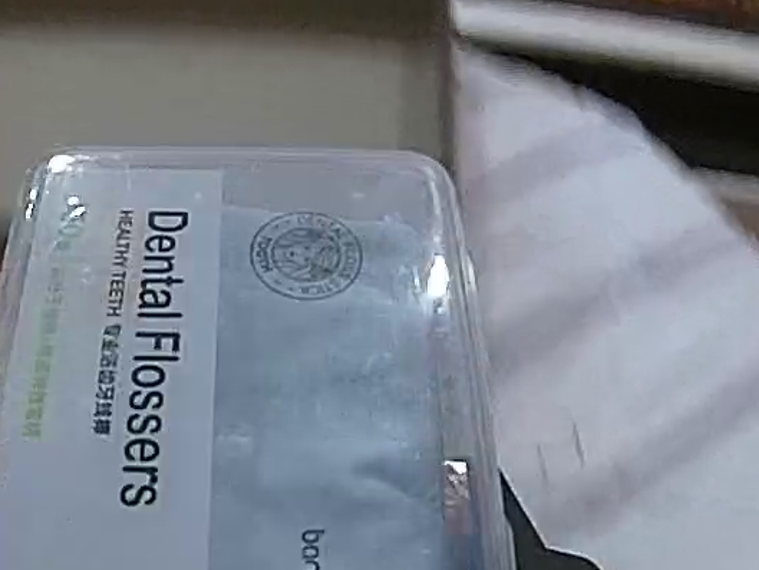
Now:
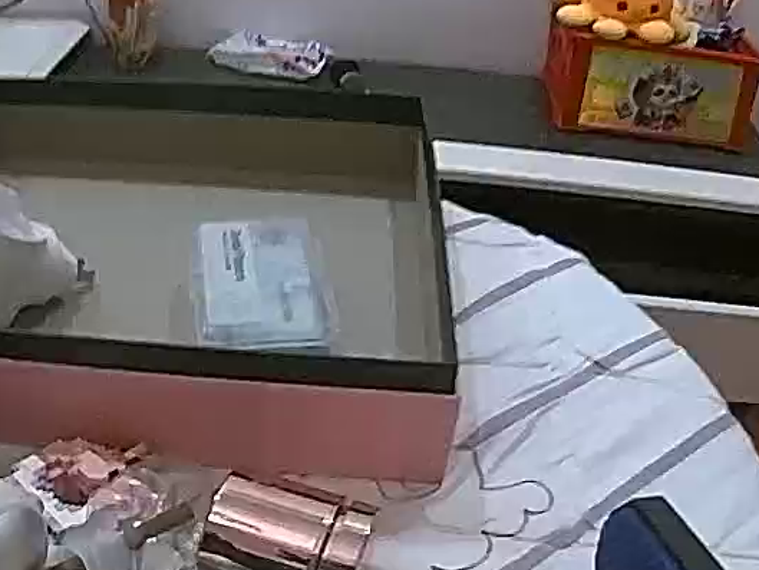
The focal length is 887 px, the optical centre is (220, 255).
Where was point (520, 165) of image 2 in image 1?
[570, 28]
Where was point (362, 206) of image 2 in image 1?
[369, 59]
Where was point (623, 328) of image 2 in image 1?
[685, 220]
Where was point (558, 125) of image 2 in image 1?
out of view
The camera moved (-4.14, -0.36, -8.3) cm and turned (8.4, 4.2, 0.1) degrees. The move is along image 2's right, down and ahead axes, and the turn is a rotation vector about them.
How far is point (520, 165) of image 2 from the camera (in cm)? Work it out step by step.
Match in image 1: (570, 28)
Lens distortion: too large to triangulate
Estimated depth: about 117.1 cm
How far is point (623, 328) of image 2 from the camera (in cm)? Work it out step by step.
Match in image 1: (685, 220)
Lens distortion: too large to triangulate
Estimated depth: about 40.5 cm
